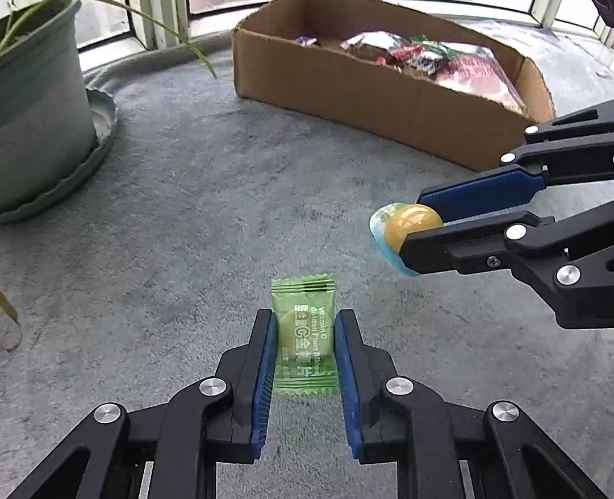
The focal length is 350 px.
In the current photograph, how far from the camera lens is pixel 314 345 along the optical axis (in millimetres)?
121

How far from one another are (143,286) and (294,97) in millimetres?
178

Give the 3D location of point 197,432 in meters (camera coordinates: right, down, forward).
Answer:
(-0.023, 0.039, 0.064)

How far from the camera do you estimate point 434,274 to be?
0.626ft

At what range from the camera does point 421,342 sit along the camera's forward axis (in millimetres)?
168

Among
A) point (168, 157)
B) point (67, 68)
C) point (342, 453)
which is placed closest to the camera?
point (342, 453)

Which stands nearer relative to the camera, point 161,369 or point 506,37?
point 161,369

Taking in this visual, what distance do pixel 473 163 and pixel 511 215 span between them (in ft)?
0.518

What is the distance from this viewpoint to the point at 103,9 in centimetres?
26.8

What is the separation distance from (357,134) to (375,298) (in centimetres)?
13.7

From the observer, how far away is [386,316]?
0.175 m

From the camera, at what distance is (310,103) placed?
0.833 feet

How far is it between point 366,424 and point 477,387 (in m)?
0.114

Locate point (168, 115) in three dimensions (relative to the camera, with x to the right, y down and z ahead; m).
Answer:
(-0.114, -0.109, 0.255)

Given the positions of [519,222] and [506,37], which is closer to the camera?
[519,222]

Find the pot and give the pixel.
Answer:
(11, 114)

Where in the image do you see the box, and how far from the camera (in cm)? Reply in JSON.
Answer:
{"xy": [369, 96], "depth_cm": 22.7}

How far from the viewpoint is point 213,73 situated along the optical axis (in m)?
0.293

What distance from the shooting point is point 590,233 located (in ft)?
0.241

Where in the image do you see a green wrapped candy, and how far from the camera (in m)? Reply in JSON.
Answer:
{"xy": [303, 342], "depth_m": 0.122}
